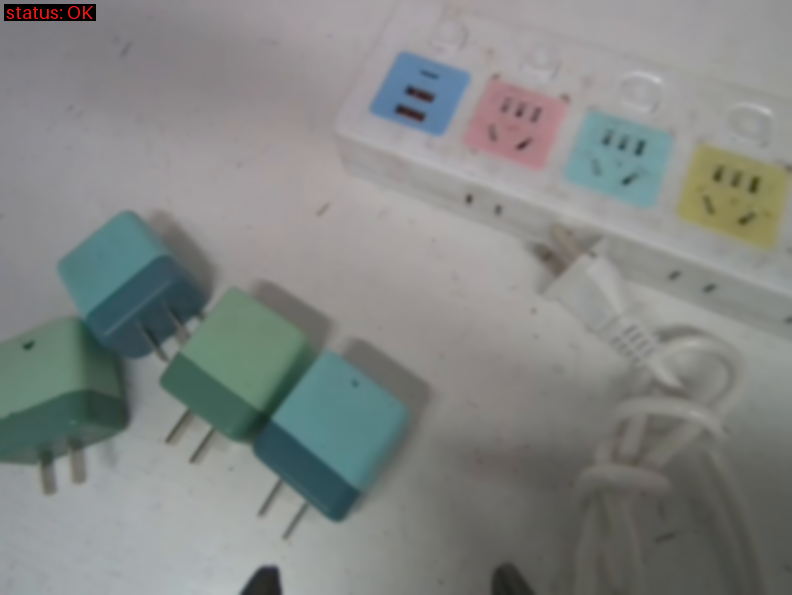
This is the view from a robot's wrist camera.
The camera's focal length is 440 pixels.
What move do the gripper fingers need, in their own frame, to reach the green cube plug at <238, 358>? Left 2.1 inches, up 0.3 inches, forward 3.2 inches
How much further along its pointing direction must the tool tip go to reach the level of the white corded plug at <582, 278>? 3.6 inches
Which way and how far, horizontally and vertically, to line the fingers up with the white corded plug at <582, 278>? Right 3.0 inches, up 1.3 inches
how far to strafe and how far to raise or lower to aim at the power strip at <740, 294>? Right 5.3 inches, up 1.1 inches
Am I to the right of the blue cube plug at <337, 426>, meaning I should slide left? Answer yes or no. Yes
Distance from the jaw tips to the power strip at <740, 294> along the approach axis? 3.5 inches
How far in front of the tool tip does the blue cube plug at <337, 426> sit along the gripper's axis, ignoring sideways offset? 2.4 inches
